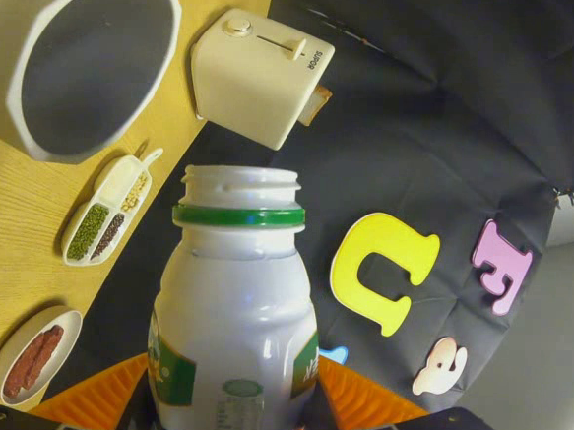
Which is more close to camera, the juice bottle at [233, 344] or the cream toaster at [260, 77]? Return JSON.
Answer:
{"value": "juice bottle"}
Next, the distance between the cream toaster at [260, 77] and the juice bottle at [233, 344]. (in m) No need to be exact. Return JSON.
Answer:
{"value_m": 0.33}
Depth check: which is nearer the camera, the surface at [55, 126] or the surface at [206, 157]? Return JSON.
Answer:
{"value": "surface at [55, 126]"}
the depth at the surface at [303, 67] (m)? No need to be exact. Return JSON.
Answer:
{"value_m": 0.33}
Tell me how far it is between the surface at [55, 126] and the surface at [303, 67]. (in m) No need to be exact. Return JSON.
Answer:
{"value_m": 0.30}
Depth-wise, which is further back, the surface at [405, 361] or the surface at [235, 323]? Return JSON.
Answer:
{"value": "surface at [405, 361]"}
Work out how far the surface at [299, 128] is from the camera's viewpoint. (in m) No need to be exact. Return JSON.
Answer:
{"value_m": 0.74}
